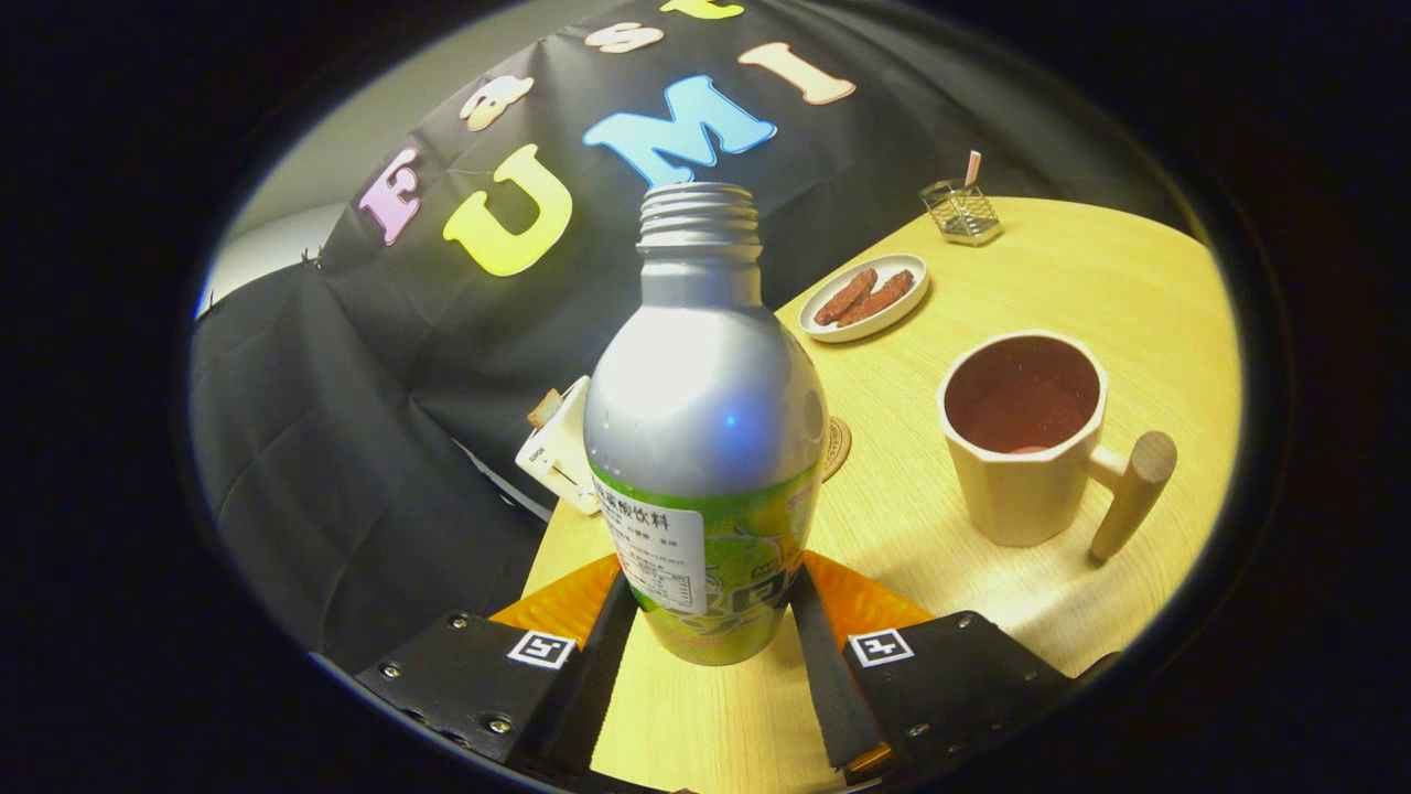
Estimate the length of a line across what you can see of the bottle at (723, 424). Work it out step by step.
Physical size: about 5.7 cm
Edge pixels: (584, 418), (825, 429)
Size in pixels = sqrt((825 - 584)^2 + (429 - 418)^2) = 241 px
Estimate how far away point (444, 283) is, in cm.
61.3
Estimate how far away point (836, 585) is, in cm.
10.7
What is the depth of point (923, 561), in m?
0.19
